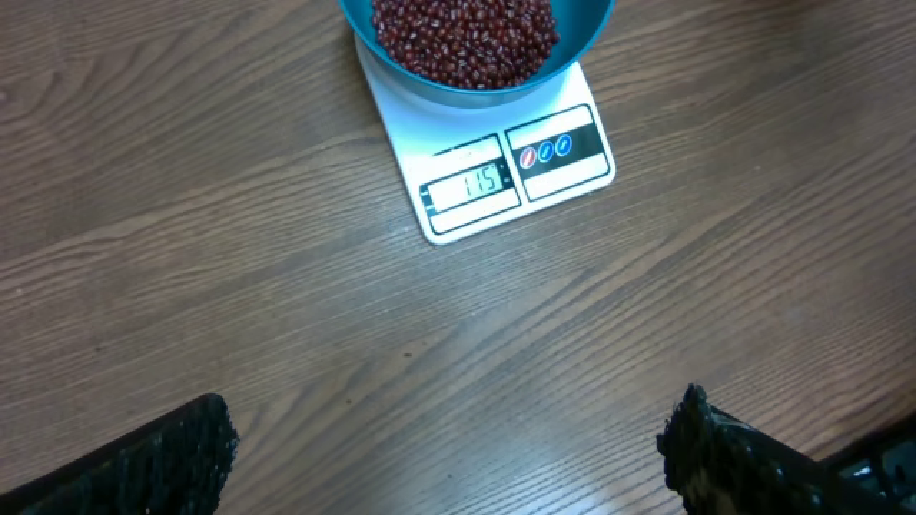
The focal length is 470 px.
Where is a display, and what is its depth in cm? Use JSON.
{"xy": [473, 185], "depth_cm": 33.7}
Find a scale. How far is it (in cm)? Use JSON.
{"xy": [497, 162], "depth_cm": 33.8}
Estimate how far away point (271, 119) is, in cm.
34.7
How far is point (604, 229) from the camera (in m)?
0.359
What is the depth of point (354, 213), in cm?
34.5
